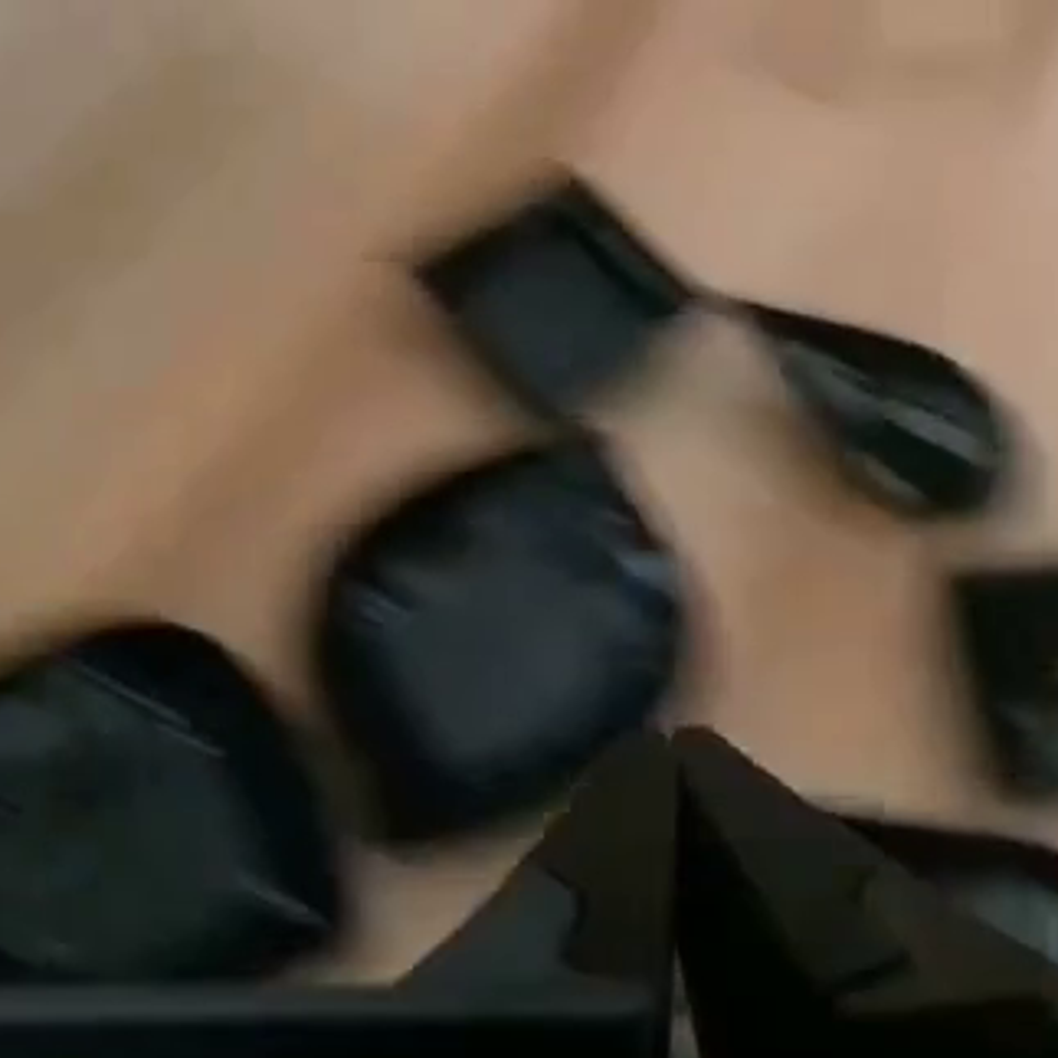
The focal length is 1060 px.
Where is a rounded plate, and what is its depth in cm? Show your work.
Location: (499, 623)
Opposite edges: (333, 714), (672, 560)
Apparent span = sqrt((672 - 333)^2 + (714 - 560)^2) = 372 px
Real span ≈ 8.6 cm
Distance = focal length * real span / apparent span = 1060 * 8.6 / 372 = 24.5 cm
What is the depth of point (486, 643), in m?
0.235
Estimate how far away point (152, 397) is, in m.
0.277
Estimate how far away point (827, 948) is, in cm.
6.3
